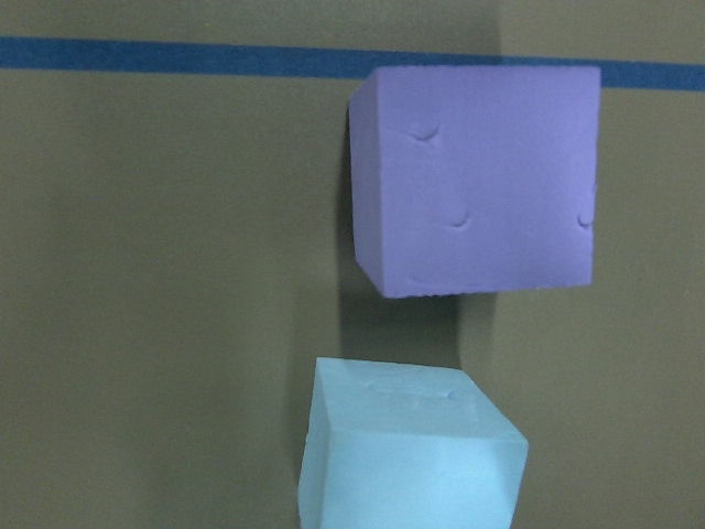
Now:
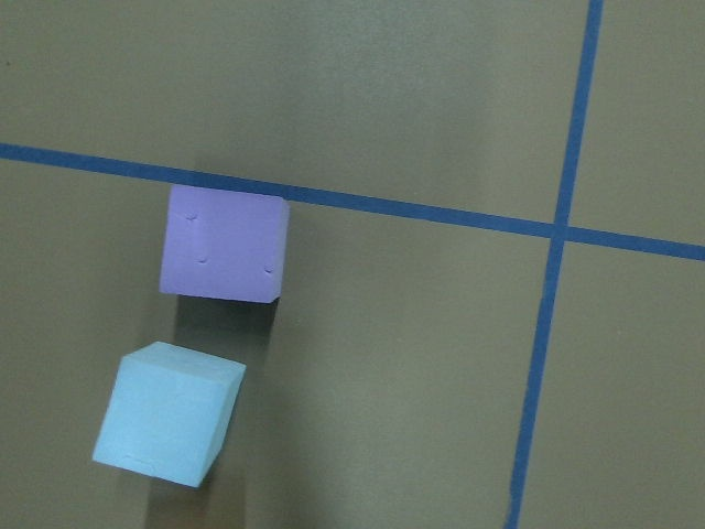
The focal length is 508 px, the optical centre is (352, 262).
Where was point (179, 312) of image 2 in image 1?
[342, 304]
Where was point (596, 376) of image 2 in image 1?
out of view
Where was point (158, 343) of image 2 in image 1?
[322, 362]
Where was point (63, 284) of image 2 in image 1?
[138, 292]
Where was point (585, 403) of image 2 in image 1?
out of view
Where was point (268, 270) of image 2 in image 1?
[583, 222]
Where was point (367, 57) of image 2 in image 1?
out of view
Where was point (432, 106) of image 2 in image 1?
out of view
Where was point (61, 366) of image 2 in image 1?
[164, 424]
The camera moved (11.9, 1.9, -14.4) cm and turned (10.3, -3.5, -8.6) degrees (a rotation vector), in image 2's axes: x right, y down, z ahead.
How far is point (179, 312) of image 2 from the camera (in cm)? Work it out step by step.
Same point in image 1: (342, 304)
Lens distortion: small
Corrected for the turn = (342, 304) rotated by (-10.3, 3.5, 8.6) degrees = (360, 398)
Parallax in x = 360 - 179 = 181 px
Pixels from centre = 360 - 352 = 8 px
Depth = (focal length · move right - pixels from centre · move ahead) / parallax = (508 · 11.9 - 8 · (-14.4)) / 181 = (6045.2 - (-115.2)) / 181 = 6160.4 / 181 = 34.0 cm
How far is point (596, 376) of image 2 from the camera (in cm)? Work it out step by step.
Same point in image 1: out of view, so can't triangulate
Depth ≈ 35.2 cm
